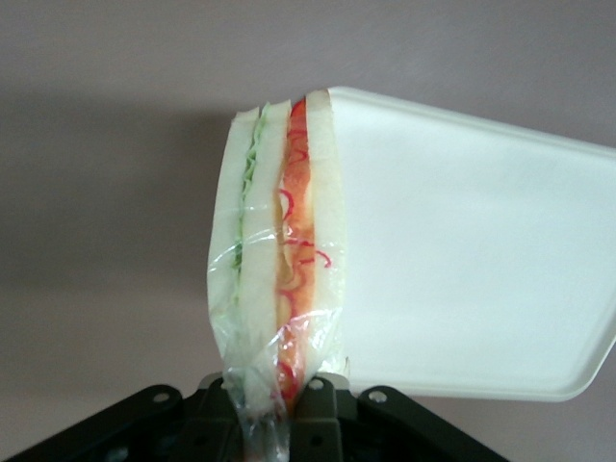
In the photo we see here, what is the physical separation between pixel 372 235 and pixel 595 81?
0.703ft

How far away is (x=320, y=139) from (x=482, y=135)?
8.36 inches

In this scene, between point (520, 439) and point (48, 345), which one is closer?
point (48, 345)

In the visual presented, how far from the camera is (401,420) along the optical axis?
0.098 m

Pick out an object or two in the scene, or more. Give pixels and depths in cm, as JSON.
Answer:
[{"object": "sandwich", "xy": [280, 249], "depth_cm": 11.7}]

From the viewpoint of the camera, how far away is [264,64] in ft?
0.847

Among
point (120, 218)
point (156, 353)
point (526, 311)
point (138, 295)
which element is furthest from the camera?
point (526, 311)

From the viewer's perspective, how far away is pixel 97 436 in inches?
3.65

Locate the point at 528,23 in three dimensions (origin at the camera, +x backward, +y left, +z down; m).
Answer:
(-0.273, -0.160, -0.156)

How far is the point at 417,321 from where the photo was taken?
0.358m

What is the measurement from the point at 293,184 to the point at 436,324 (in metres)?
0.285

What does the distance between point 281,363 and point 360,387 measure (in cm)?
30.4

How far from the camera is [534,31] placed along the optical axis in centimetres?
27.5

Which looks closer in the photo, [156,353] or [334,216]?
[334,216]

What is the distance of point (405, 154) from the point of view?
0.296 metres

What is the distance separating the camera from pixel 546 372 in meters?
0.407

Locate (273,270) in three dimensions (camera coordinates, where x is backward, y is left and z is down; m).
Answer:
(-0.113, 0.011, 0.011)

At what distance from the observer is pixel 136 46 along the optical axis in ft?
0.801
